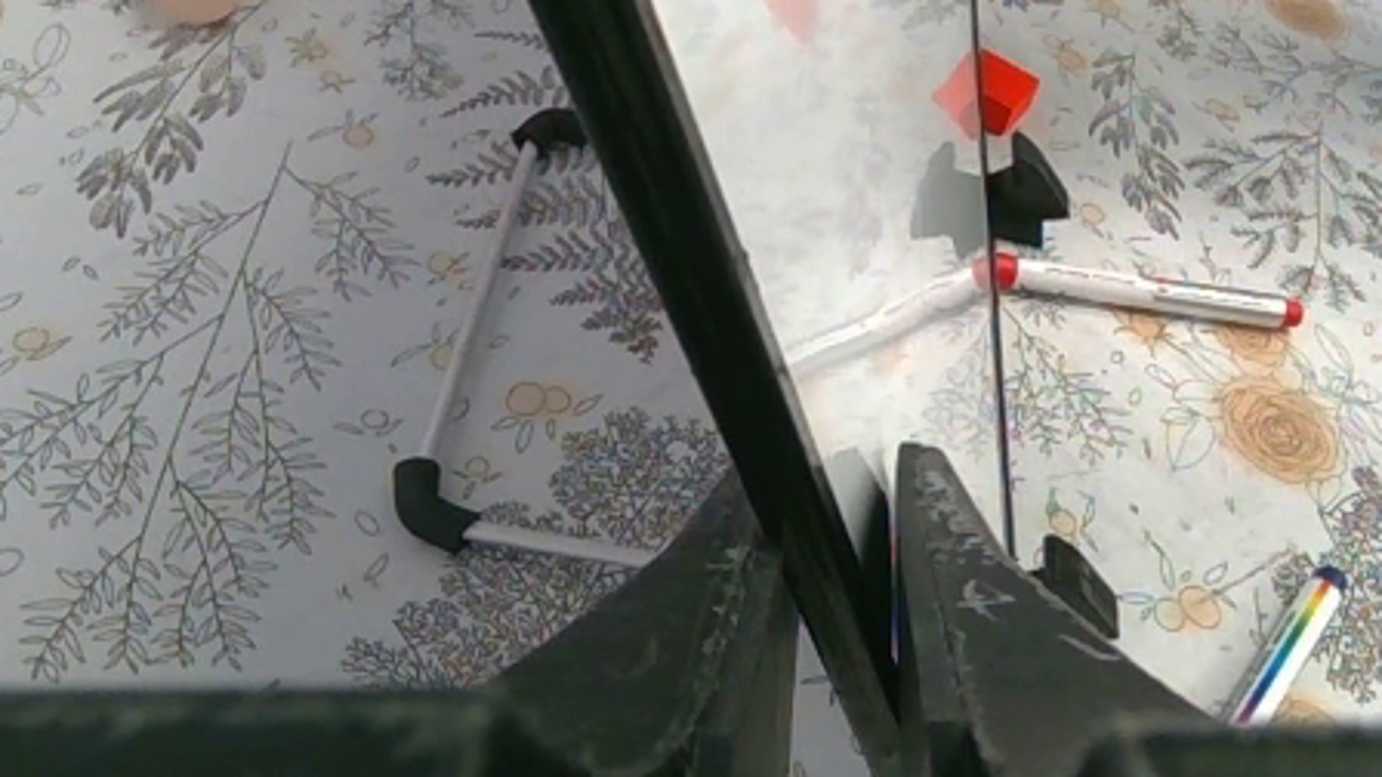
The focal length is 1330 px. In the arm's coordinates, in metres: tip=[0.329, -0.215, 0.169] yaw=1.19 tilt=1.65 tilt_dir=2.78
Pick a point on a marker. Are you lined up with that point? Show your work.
Marker: at (1321, 596)
Where the gripper would land if lowered straight down: (841, 476)
Offset right in the image ~ 0.164 m
Offset up in the image ~ 0.103 m (measured parallel to the ground, though from here the point appears below the landing spot)
Image right, in the arm's axes = (cos(yaw), sin(yaw)) = (cos(1.19), sin(1.19)) = (0.372, 0.928)
Image up, in the arm's axes = (-sin(yaw), cos(yaw)) = (-0.928, 0.372)
Move = offset right * image right + offset up * image up = 0.164 * (0.372, 0.928) + 0.103 * (-0.928, 0.372) = (-0.035, 0.191) m
Target = tip + move = (0.329, -0.215) + (-0.035, 0.191) = (0.294, -0.024) m
Length of the move = sqrt((-0.035)**2 + 0.191**2) = 0.194 m
Lined up (within 0.02 m)? 0.194 >= 0.02, so no
